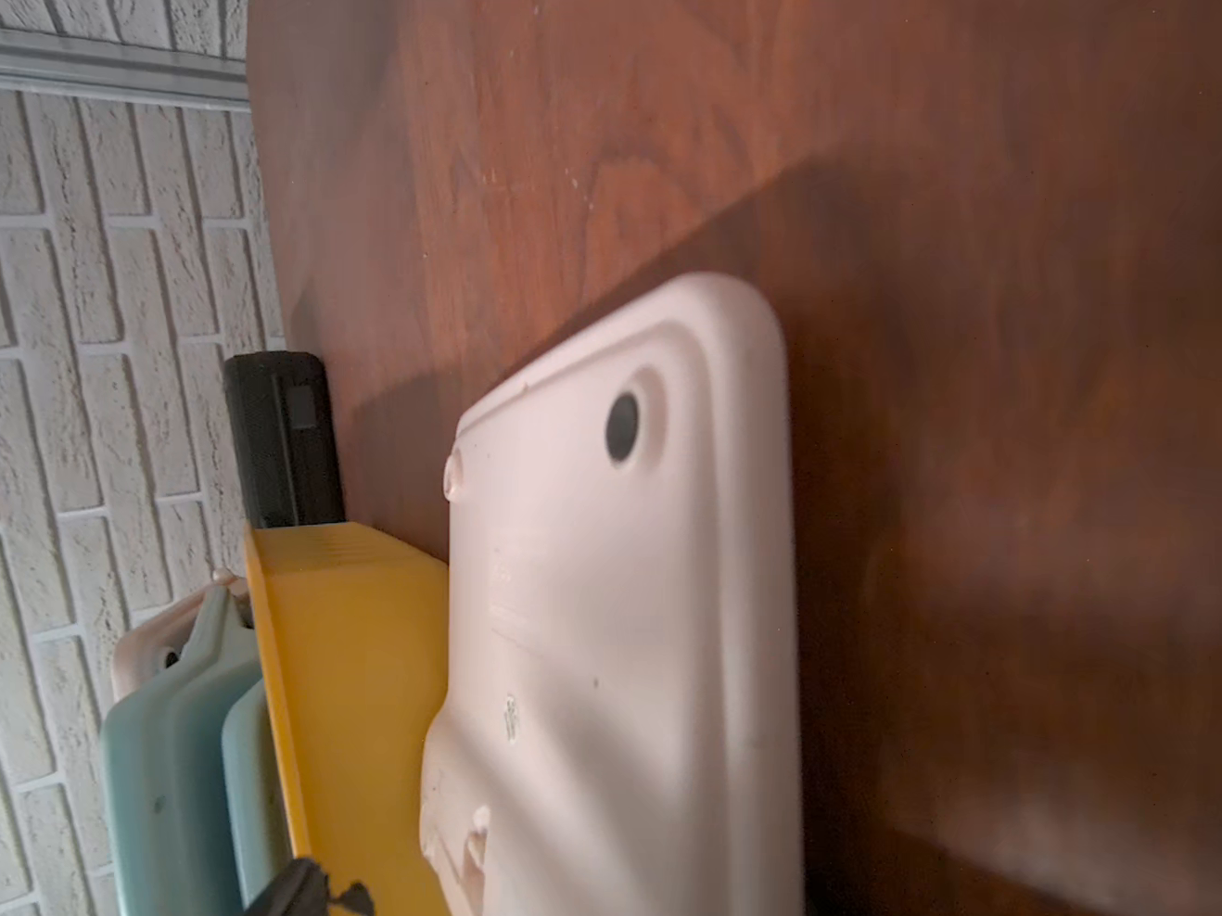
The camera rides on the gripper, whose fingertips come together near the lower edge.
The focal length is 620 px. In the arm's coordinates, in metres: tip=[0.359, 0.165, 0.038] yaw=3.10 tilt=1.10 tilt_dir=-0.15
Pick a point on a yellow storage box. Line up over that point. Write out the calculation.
Yellow storage box: pixel (348, 592)
Going straight down, the gripper lands at: (549, 893)
Gap right in the picture: about -0.108 m
Gap up in the picture: about 0.004 m
Picture right, in the arm's axes = (cos(yaw), sin(yaw)) = (cos(3.10), sin(3.10)) = (-0.999, 0.042)
Picture up, in the arm's axes = (-sin(yaw), cos(yaw)) = (-0.042, -0.999)
Move = gap right * picture right + gap up * picture up = -0.108 * (-0.999, 0.042) + 0.004 * (-0.042, -0.999) = (0.108, -0.009) m
New position = tip + move = (0.359, 0.165) + (0.108, -0.009) = (0.467, 0.156) m
Distance to move = sqrt(0.108^2 + (-0.009)^2) = 0.108 m
Already lined up (within 0.02 m)? 0.108 >= 0.02, so no
